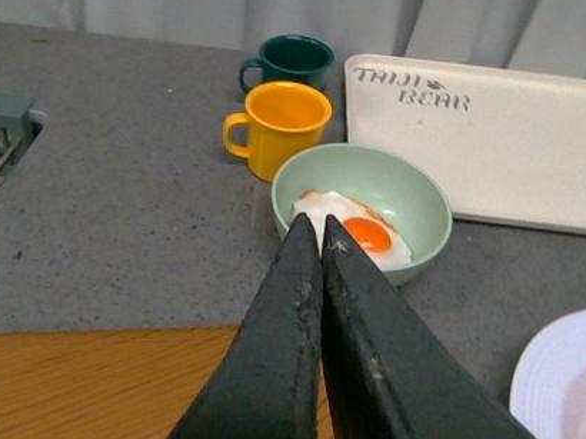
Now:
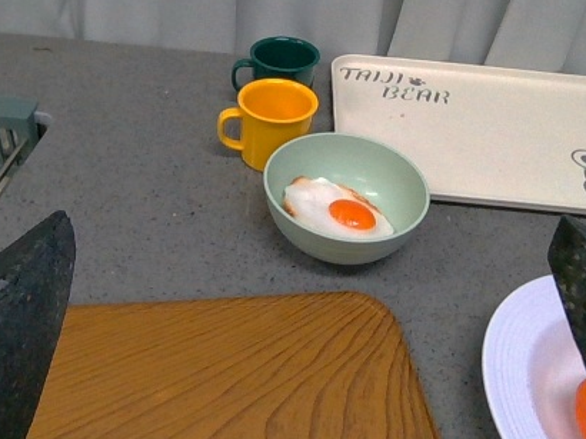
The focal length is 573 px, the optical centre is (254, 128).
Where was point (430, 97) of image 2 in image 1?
[450, 103]
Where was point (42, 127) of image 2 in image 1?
[37, 126]
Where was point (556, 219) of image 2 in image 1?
[585, 242]
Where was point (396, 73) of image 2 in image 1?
[413, 75]
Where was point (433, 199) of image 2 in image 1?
[454, 218]
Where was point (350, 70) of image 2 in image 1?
[365, 71]
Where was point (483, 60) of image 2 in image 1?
[507, 63]
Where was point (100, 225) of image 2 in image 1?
[94, 238]
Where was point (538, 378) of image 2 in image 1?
[570, 430]
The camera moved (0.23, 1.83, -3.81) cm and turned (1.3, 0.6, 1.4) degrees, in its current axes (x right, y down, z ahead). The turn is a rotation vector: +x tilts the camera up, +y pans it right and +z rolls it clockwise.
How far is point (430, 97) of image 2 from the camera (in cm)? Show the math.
Same point in image 1: (450, 103)
Lens distortion: small
Corrected for the turn = (450, 103) rotated by (-1.3, -0.6, -1.4) degrees = (443, 111)
Disparity in y = 111 - 97 = 14 px
Pixels from centre = 111 - 128 = -17 px
Depth = (focal length * move down - pixels from centre * move ahead) / disparity = (573 * 1.83 - (-17) * (-3.81)) / 14 = (1048.59 - 64.77) / 14 = 983.82 / 14 = 70.3 cm
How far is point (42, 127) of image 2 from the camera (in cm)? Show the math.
Same point in image 1: (37, 126)
Lens distortion: small
Corrected for the turn = (37, 126) rotated by (-1.3, -0.6, -1.4) degrees = (30, 144)
Disparity in y = 144 - 127 = 17 px
Pixels from centre = 144 - 128 = 16 px
Depth = (focal length * move down - pixels from centre * move ahead) / disparity = (573 * 1.83 - 16 * (-3.81)) / 17 = (1048.59 - (-60.96)) / 17 = 1109.55 / 17 = 65.3 cm
